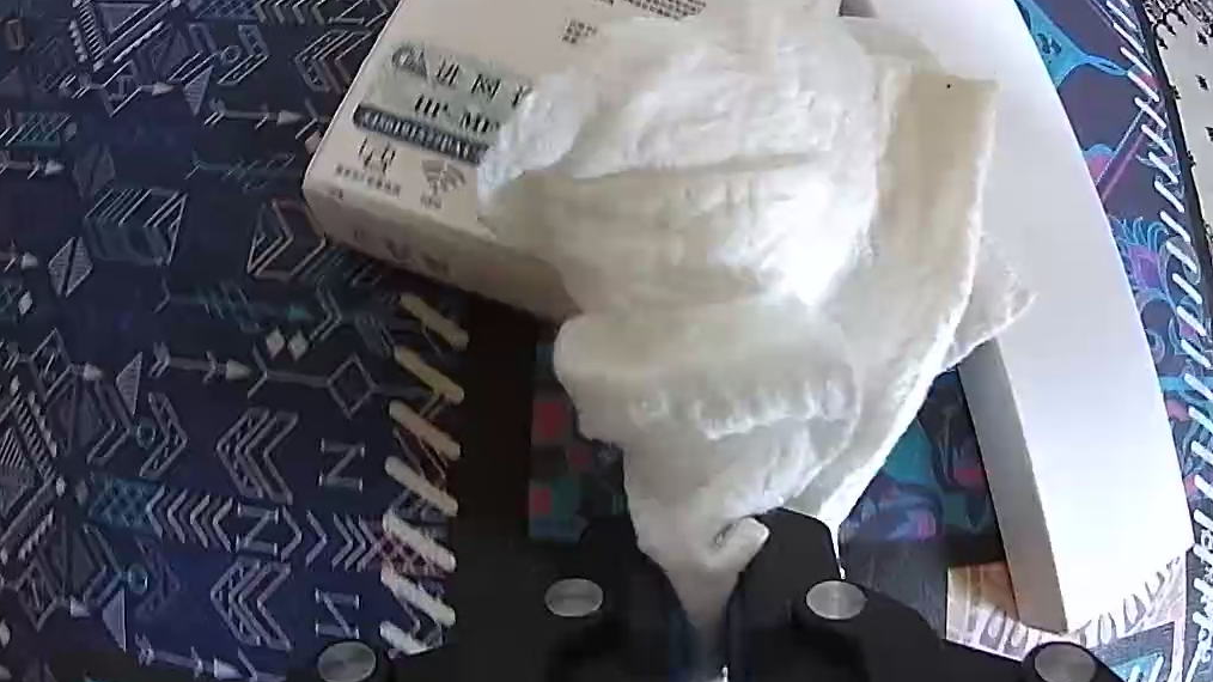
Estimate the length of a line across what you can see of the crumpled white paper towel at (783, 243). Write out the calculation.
Real size: about 6.6 cm
Opposite edges: (671, 18), (888, 453)
Size in the image = sqrt((888 - 671)^2 + (453 - 18)^2) = 486 px
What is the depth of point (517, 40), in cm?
10.9
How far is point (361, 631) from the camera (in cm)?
10.4
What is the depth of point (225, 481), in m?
0.104
